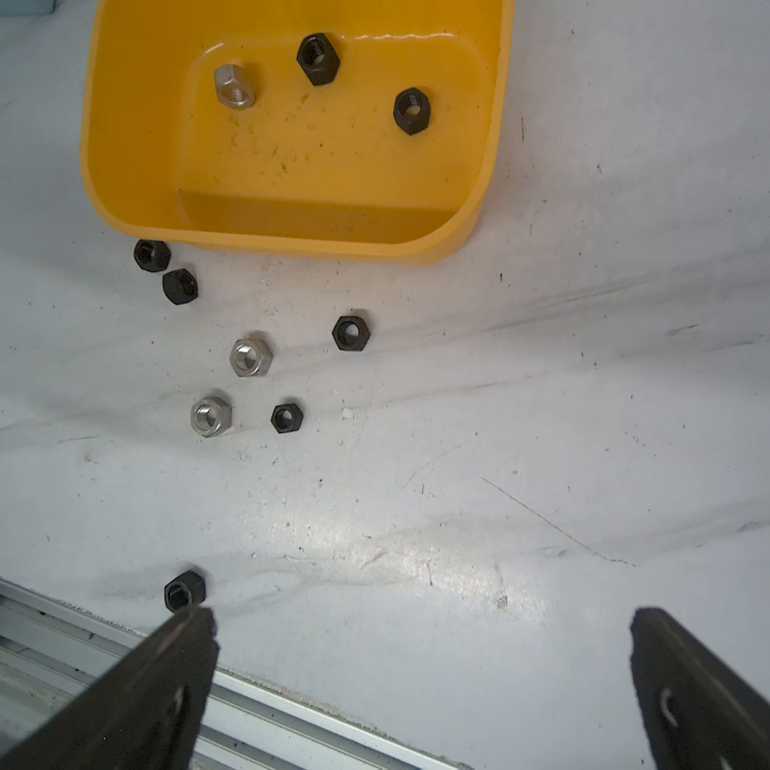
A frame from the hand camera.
Q: What is the fingertip distance to the silver-grey nut at (234, 85)?
A: Measured from the fingertips, the silver-grey nut at (234, 85) is 0.328 m away.
